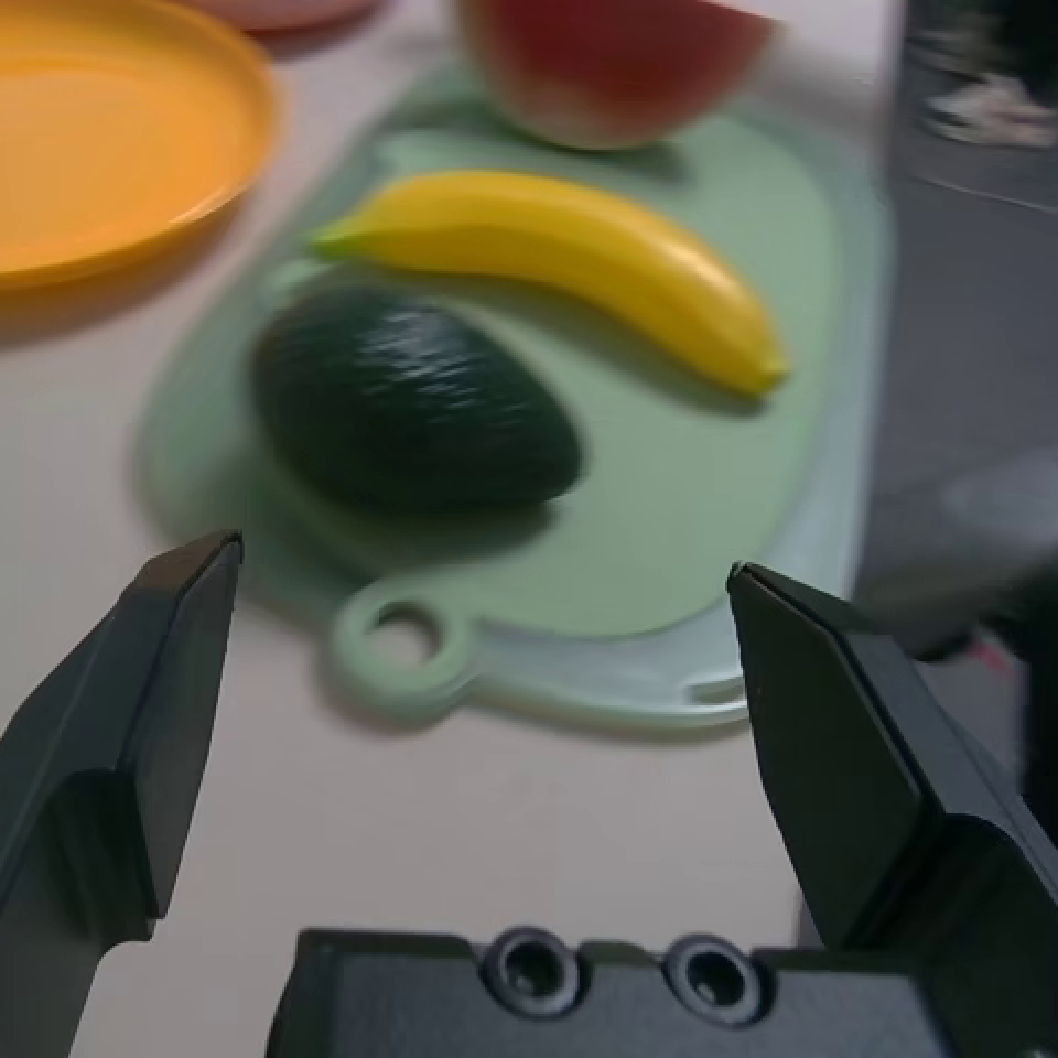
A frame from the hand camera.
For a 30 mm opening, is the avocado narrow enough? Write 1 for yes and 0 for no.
0

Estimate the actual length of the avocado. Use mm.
82 mm

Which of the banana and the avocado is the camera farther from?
the banana

